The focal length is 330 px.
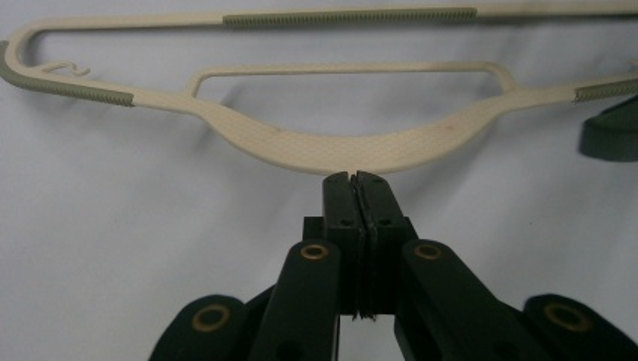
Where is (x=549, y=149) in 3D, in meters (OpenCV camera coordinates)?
(0.117, -0.016, 0.164)

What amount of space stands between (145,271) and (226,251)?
41mm

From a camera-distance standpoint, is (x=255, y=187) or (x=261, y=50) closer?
(x=255, y=187)

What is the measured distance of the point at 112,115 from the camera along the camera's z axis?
0.188 m

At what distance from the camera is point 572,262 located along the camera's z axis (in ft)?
0.484

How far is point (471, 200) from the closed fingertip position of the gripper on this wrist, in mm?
80

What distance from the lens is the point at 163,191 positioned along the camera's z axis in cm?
17.2

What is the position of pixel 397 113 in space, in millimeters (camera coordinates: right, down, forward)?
(42, -36, 176)

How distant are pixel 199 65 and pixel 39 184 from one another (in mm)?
109

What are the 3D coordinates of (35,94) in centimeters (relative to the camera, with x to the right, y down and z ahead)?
(-17.2, -5.3, 19.6)

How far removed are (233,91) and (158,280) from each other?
108mm

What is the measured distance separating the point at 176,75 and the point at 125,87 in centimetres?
3.5

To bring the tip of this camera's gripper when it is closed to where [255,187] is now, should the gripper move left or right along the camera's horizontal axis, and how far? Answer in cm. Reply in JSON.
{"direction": "left", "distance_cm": 4.3}

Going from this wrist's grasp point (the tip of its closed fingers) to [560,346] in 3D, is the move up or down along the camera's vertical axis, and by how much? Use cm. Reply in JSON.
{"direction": "down", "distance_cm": 1.9}

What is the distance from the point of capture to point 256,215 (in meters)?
0.164

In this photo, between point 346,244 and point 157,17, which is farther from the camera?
point 157,17

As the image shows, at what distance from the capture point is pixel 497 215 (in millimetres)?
156

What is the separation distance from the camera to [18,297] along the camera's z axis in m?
0.160

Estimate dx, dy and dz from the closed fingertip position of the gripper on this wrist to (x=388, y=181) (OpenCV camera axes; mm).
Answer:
(25, -7, 51)

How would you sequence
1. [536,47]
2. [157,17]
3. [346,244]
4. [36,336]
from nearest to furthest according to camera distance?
[346,244], [36,336], [536,47], [157,17]

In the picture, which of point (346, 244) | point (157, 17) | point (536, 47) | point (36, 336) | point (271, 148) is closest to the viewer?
point (346, 244)

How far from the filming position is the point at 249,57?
0.636 feet

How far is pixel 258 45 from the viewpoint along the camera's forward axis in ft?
0.644

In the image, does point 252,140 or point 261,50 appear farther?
point 261,50

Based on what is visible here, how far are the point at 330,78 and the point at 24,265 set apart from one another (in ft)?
0.612

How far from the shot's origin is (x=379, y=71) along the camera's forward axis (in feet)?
0.606
